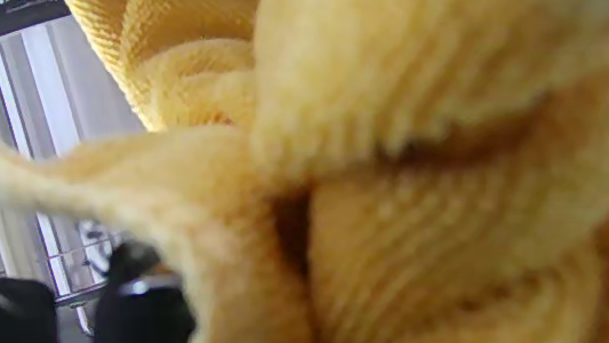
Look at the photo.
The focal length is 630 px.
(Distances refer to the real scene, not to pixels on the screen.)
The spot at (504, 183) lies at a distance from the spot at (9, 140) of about 0.55 m.
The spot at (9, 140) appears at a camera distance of 0.53 m.
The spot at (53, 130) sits 0.53 m from the camera.
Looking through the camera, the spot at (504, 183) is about 0.05 m away.
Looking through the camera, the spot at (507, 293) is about 0.06 m away.
